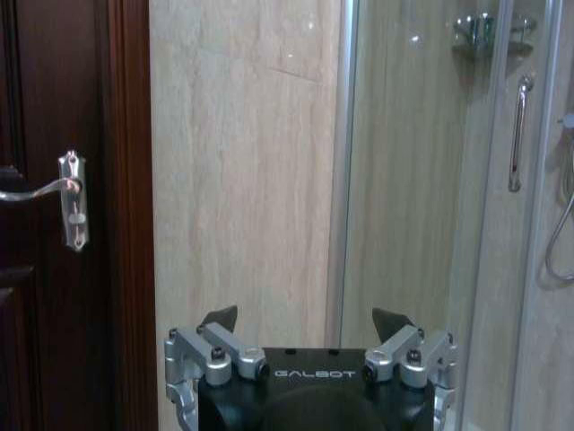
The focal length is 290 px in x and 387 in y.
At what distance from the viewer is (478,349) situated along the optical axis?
0.58 metres

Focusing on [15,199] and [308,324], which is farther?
[308,324]

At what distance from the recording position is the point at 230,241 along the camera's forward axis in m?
0.67

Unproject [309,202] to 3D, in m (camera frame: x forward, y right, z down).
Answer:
(0.803, 0.052, -0.028)

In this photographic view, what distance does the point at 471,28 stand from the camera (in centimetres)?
58.4

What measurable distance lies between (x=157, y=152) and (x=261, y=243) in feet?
0.93

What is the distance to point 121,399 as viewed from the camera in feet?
1.84

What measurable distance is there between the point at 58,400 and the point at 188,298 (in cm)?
28.4

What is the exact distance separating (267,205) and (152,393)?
38.8 cm

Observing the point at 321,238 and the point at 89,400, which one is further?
the point at 321,238

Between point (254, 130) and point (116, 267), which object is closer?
point (116, 267)

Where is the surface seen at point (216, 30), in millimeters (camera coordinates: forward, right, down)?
(610, -155, -290)

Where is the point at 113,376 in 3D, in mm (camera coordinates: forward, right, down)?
(567, -346, 235)

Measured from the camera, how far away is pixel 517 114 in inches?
20.93

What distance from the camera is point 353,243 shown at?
814 millimetres

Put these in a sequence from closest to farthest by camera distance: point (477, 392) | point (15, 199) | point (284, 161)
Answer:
point (15, 199)
point (477, 392)
point (284, 161)

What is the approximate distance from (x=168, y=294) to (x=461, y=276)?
1.987ft

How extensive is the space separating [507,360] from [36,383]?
90.2 centimetres

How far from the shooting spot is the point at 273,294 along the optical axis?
75.9 cm

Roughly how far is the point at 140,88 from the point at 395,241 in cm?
59.9

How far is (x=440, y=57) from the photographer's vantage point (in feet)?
2.07

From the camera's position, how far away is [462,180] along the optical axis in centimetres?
60.0

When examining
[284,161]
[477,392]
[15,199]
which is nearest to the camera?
[15,199]
